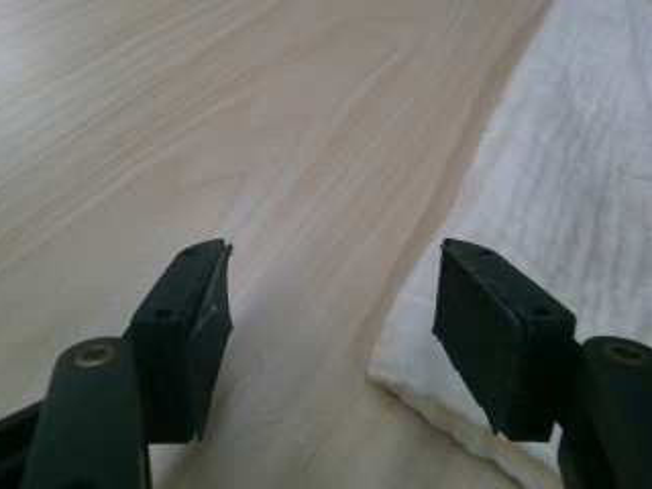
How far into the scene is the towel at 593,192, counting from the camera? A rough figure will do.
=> Around 20 cm.
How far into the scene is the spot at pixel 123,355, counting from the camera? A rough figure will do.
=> Around 6 cm.
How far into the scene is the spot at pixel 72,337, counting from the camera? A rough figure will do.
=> Around 12 cm.
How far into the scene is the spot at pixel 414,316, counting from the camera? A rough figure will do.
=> Around 14 cm.
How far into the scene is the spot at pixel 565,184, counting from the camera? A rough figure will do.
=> Around 19 cm.
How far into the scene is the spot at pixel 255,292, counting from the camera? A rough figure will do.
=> Around 14 cm.
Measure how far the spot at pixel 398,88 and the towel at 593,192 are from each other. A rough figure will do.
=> Around 9 cm.
